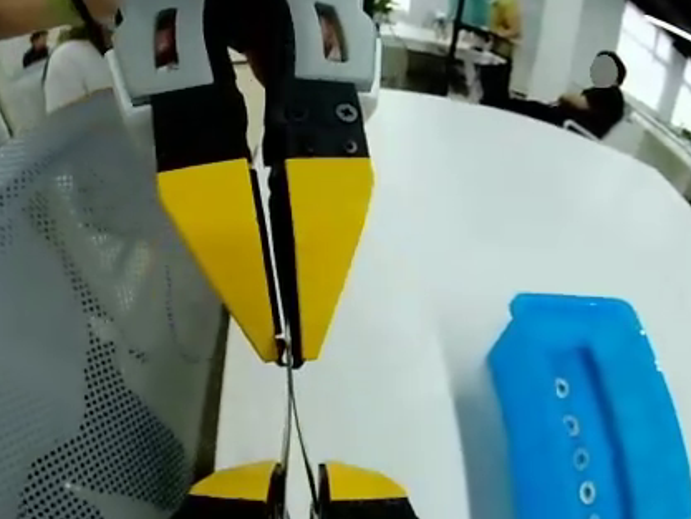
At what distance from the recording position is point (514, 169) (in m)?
0.440

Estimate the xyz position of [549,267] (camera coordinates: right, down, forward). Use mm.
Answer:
(196, 3, 296)

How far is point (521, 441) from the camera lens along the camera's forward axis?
0.159 metres

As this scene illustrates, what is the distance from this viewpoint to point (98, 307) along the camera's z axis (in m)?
0.151

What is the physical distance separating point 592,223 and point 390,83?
2.456 m

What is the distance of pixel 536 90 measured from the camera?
3309 millimetres

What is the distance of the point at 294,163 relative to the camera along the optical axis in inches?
3.04

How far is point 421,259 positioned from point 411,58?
2.530 metres

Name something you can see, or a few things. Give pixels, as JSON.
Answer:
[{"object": "tweezers", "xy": [290, 395]}]

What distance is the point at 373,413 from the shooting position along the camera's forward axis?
181 millimetres

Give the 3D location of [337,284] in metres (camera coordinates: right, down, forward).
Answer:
(-0.002, 0.006, 0.079)

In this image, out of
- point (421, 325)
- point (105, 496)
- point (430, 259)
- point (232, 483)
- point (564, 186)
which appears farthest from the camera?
point (564, 186)

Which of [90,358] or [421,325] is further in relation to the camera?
[421,325]

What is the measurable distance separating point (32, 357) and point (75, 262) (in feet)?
0.181

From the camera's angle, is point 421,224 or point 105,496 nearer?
point 105,496

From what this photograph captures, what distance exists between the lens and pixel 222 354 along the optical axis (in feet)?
0.716

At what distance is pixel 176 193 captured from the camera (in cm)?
6.9

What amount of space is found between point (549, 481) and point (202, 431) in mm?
198
